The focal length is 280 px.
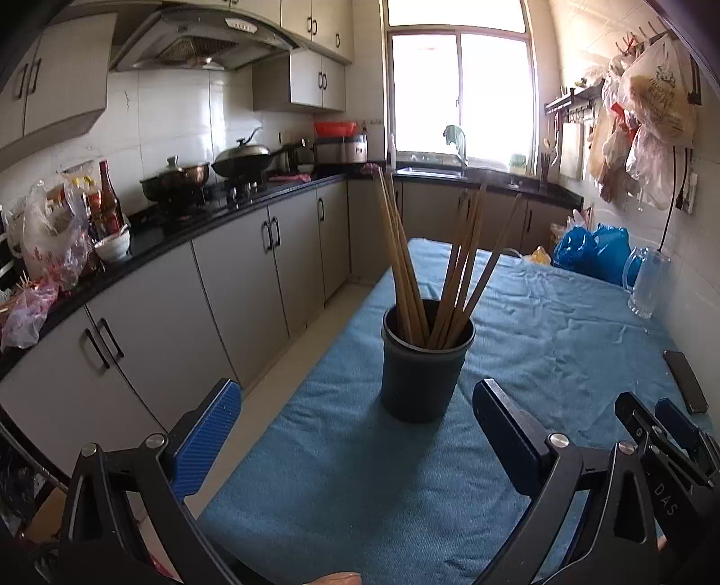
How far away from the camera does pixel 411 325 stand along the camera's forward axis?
24.7 cm

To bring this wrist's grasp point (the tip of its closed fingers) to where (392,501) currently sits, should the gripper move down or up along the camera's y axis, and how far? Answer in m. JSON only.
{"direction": "down", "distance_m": 0.129}

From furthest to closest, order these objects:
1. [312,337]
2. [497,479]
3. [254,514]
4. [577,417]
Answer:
[312,337] > [577,417] > [497,479] > [254,514]

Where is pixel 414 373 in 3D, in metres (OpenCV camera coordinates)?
(0.046, 0.059, 0.216)

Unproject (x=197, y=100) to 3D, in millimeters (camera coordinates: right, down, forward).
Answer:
(-830, -1038, 968)

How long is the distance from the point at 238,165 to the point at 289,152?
26.85 inches

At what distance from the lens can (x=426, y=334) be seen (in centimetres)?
25.4

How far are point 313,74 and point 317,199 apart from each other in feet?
3.111

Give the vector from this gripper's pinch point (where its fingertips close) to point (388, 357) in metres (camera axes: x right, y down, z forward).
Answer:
(0.026, 0.014, 0.101)

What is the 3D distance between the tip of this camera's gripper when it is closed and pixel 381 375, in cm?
18.6

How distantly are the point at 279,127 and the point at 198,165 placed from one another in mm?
1059

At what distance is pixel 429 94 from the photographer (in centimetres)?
161.9

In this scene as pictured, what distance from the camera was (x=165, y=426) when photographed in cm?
69.7

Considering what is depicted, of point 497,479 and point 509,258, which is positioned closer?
point 497,479

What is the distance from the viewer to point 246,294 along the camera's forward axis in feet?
3.354

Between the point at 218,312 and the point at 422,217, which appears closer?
the point at 218,312

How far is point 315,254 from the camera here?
57.36 inches

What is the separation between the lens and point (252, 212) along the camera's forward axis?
944 mm

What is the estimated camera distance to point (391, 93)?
5.575 ft

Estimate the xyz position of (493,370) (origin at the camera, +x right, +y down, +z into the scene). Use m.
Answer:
(0.169, 0.086, 0.307)

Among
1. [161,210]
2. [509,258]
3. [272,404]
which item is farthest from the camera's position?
[272,404]

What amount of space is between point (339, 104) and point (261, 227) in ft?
4.662

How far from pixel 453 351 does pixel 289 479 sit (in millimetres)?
177

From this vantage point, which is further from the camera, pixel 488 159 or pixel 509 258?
pixel 488 159

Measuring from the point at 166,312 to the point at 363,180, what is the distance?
1.314m

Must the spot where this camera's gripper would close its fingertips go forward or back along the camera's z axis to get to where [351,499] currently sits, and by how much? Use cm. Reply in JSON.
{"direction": "forward", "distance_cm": 5.4}

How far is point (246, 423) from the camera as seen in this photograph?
1001mm
